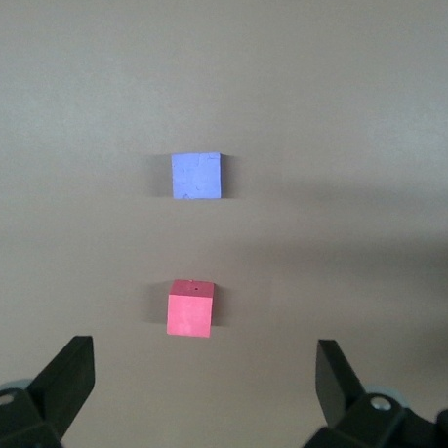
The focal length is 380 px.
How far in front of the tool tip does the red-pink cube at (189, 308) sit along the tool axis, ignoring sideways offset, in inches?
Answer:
~13.7 in.
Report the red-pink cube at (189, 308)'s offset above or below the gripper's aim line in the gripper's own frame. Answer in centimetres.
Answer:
9.3 cm down.
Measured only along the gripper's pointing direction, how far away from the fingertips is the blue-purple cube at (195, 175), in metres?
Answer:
~0.331 m.
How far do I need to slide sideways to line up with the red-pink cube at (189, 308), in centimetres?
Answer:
4.5 cm left.
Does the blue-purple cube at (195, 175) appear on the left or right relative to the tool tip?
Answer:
Left.
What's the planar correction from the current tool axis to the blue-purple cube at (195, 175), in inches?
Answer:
1.3 in left, 3.5 in up.
